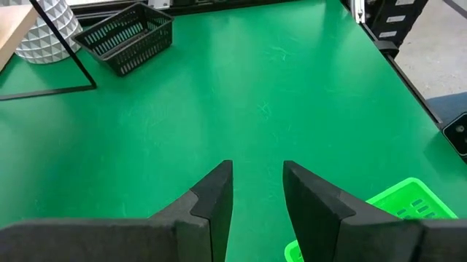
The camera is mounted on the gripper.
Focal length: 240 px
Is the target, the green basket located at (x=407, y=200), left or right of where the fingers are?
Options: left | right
right
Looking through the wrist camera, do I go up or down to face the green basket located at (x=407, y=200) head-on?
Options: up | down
down
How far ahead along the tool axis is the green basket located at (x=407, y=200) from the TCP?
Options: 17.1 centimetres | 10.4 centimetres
10.4 centimetres
